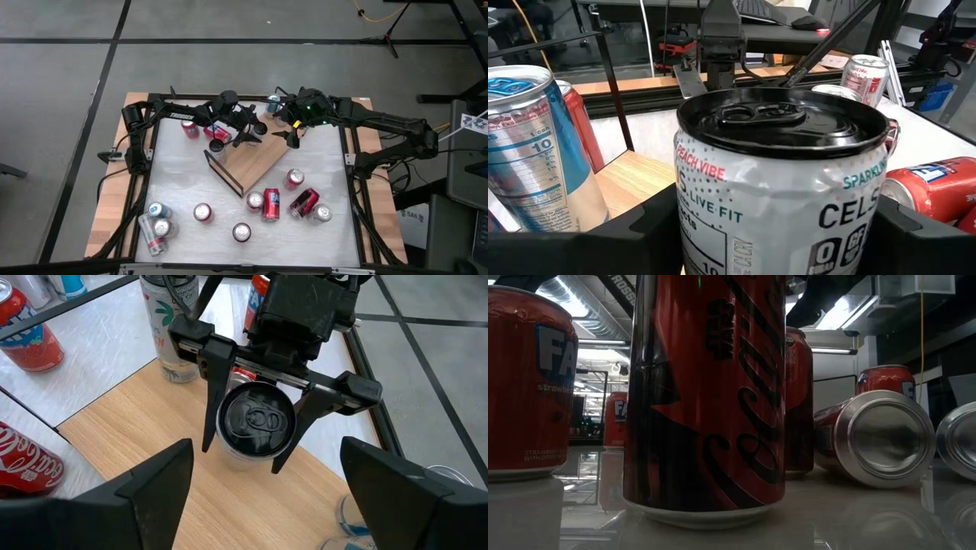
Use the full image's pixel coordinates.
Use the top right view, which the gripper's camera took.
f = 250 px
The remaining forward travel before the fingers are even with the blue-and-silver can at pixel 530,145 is 2.4 cm.
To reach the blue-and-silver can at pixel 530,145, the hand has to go left.
